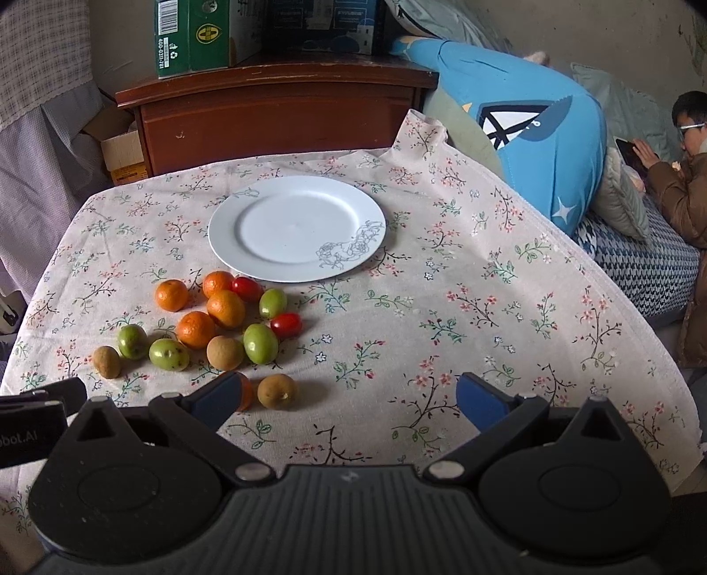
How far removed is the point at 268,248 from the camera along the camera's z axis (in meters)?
0.349

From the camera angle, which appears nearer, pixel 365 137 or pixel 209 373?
pixel 209 373

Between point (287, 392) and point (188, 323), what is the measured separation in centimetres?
10.3

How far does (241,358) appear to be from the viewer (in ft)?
0.803

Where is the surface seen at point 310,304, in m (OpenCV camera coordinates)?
(-0.036, 0.006, 0.306)

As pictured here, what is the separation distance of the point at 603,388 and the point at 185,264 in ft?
1.483

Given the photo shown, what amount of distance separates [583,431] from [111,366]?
0.995 feet

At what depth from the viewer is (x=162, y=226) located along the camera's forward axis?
376 millimetres

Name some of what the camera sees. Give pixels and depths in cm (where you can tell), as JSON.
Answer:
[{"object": "blue cushion", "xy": [538, 141], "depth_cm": 26.0}, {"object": "empty white plate", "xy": [221, 230], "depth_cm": 35.3}, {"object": "wooden cabinet", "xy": [274, 120], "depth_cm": 44.4}, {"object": "seated person", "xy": [689, 177]}]

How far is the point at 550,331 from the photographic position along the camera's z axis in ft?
0.963

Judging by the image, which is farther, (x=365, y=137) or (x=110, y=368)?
(x=365, y=137)

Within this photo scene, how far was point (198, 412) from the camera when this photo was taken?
0.090 m

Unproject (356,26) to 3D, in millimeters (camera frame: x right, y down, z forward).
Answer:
(14, -539, 489)

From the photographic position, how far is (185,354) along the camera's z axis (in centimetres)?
23.7

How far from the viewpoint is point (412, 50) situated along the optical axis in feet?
1.538

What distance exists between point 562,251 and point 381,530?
12.65 inches

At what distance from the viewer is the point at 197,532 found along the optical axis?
38 millimetres

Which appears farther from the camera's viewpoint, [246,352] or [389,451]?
[246,352]
